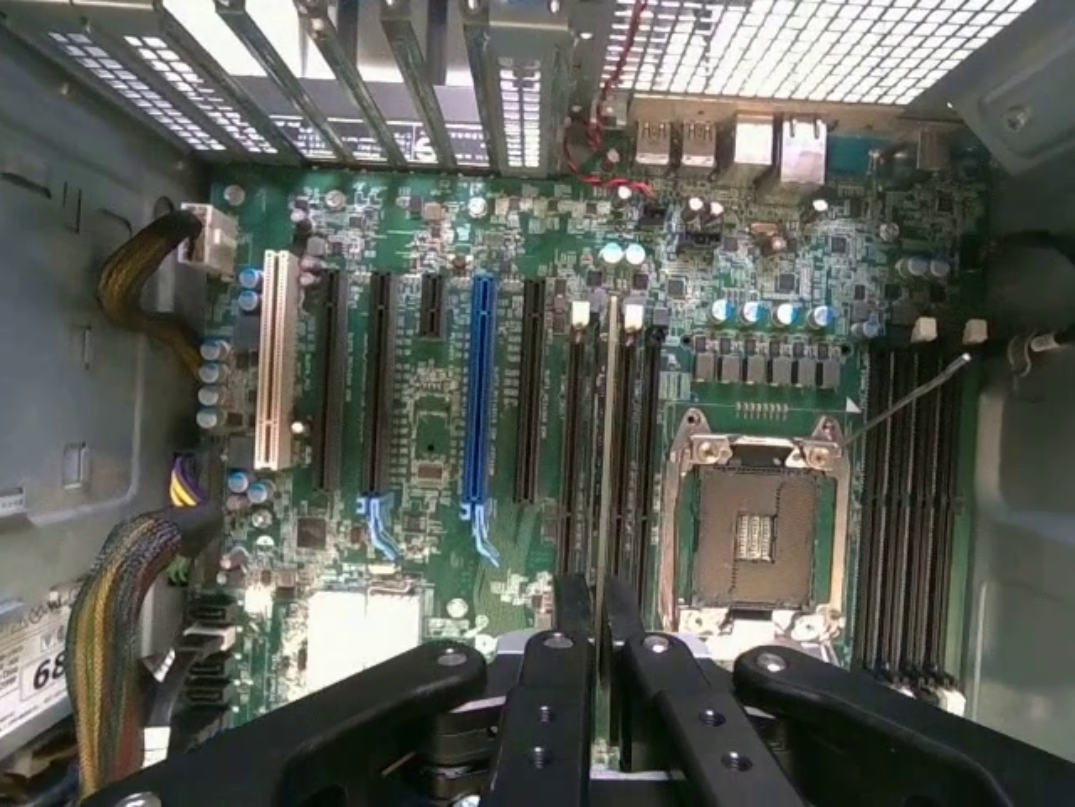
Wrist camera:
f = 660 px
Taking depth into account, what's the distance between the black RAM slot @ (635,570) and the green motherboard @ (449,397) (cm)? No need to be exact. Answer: approximately 10 cm
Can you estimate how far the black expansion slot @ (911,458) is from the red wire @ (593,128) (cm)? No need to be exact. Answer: approximately 18 cm
